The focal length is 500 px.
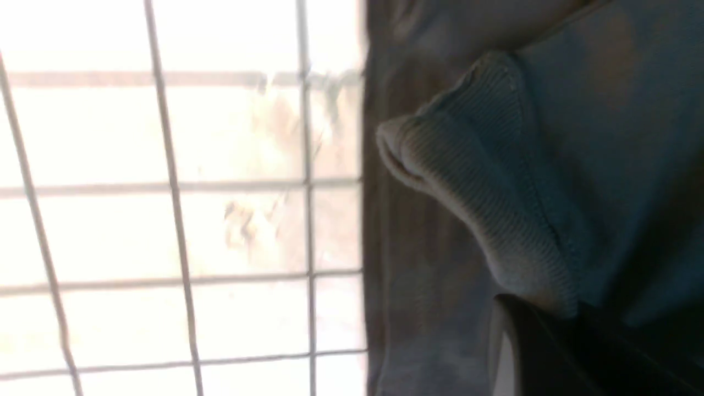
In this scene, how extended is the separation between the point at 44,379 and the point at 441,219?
17.0 cm

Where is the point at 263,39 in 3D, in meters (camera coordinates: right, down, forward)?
(-0.030, -0.054, 0.163)

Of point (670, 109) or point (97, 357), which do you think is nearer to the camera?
point (670, 109)

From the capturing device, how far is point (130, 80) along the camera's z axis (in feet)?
0.534

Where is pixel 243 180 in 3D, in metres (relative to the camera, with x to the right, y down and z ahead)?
(-0.040, -0.008, 0.179)

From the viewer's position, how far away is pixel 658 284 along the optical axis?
6.62 inches

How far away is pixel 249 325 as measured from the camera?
7.94 inches

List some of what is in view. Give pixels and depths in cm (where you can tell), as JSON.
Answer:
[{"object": "ribbed cuff", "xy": [472, 182]}, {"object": "tablecloth", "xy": [165, 220], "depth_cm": 18.1}]

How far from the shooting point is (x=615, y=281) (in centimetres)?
16.7

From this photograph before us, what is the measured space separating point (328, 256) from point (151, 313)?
0.236 ft

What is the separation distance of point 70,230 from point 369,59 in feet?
0.399

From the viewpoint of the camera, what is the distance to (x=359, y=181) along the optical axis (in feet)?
0.608

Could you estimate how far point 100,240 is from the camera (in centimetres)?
18.1

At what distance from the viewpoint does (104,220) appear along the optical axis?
178mm

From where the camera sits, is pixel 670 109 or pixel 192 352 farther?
pixel 192 352

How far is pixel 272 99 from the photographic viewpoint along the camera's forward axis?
0.171 m

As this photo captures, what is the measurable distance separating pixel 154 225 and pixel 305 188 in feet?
0.185
